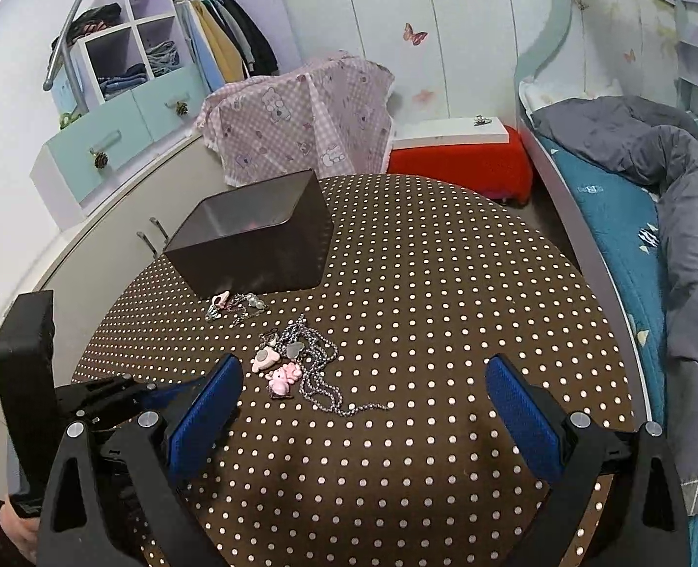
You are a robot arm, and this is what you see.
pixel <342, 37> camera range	1.164m
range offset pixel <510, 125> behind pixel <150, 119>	0.500m
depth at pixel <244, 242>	0.225m
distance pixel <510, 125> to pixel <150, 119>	1.668m
